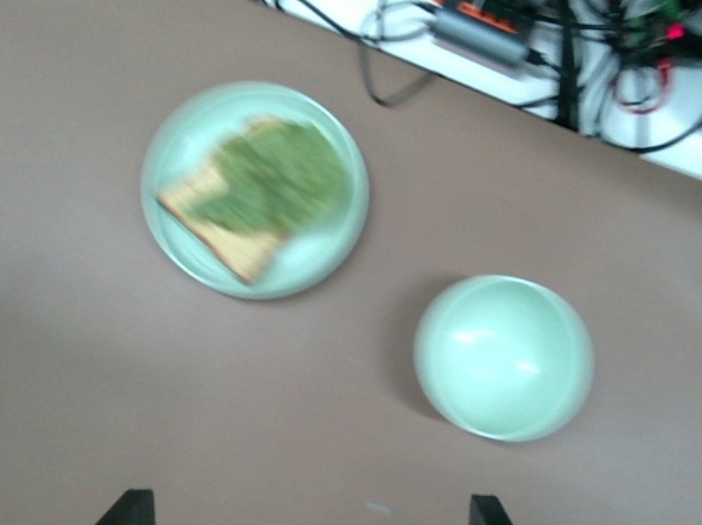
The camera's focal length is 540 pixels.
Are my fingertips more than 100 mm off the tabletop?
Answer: Yes.
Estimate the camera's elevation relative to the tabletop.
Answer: 496 mm.
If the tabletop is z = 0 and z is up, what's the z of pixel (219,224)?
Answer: 27 mm.
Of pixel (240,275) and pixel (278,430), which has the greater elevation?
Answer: Pixel (240,275).
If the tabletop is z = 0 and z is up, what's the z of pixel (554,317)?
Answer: 42 mm.
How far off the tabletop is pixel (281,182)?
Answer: 29 mm.
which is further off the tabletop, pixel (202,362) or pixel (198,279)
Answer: Pixel (198,279).
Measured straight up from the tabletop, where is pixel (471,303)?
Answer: 30 mm.
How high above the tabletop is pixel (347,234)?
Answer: 16 mm.
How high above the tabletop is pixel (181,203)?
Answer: 27 mm.
